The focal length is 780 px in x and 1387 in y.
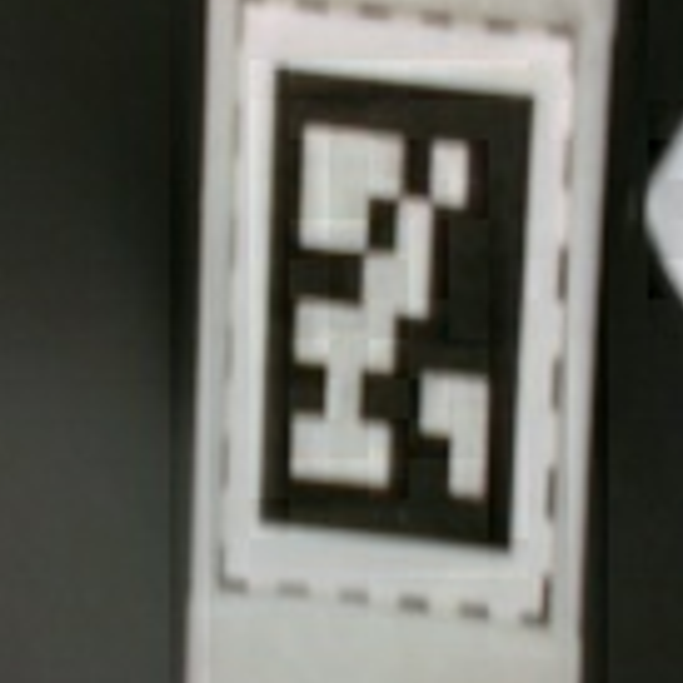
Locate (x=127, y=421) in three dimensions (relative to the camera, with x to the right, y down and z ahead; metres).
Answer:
(-0.031, 0.007, 0.113)

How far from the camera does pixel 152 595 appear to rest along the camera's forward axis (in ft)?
0.386

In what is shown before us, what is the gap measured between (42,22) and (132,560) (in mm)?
45

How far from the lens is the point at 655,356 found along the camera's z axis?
0.117 meters

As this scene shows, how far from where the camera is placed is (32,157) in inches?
4.23

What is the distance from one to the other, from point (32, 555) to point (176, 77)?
0.151 ft

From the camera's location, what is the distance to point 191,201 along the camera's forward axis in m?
0.109

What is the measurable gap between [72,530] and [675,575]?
3.59 inches

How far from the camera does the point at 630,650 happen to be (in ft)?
0.405

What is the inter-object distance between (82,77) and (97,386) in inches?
0.97

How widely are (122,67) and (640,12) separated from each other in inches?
2.74

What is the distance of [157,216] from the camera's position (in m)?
0.109

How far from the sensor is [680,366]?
0.117 metres

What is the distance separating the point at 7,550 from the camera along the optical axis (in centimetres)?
11.5

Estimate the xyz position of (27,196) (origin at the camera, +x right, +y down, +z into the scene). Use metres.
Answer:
(-0.044, -0.011, 0.108)

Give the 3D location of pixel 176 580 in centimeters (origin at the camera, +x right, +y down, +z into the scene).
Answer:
(-2.5, 2.0, 11.8)

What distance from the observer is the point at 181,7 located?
106 millimetres
